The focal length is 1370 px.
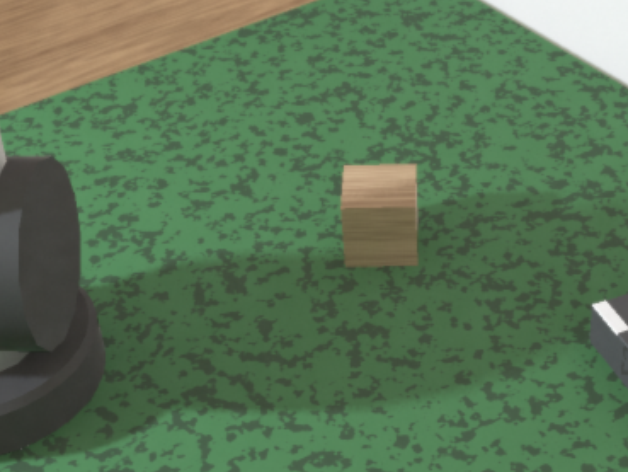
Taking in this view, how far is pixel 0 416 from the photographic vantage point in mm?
717

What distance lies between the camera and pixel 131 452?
731mm

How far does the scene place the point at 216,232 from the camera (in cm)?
88.0

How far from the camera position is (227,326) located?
0.81m

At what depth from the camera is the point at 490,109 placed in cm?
97.2

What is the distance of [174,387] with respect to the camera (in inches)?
30.24
